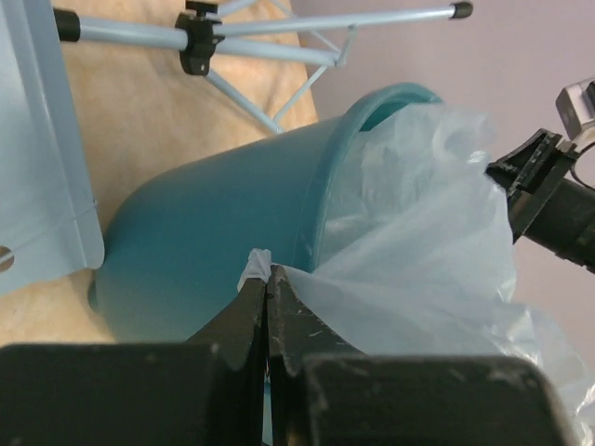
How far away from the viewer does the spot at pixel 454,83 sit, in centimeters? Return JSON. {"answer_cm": 60.9}
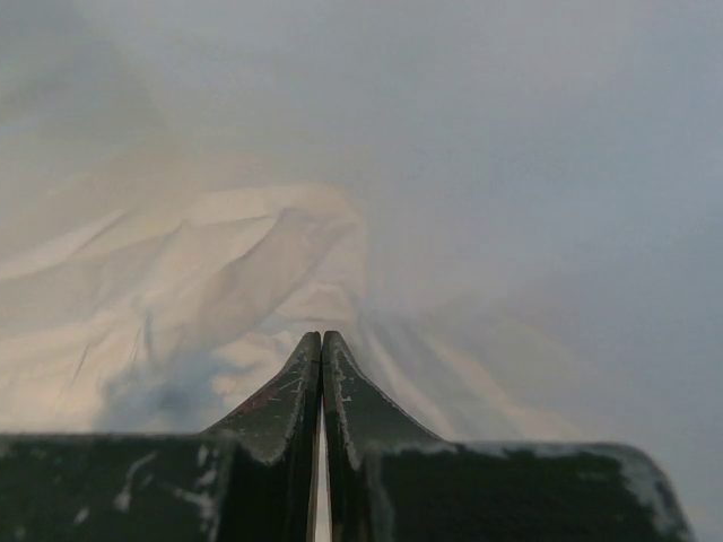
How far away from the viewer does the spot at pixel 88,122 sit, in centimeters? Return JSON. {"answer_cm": 32.3}
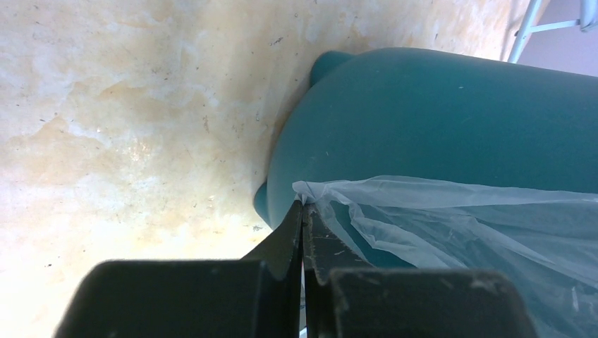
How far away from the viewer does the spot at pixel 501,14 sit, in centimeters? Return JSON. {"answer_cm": 43.4}
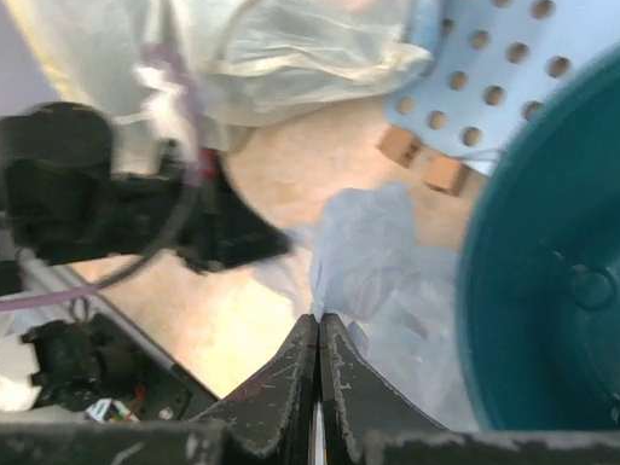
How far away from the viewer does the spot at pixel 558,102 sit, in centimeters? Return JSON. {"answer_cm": 22.2}
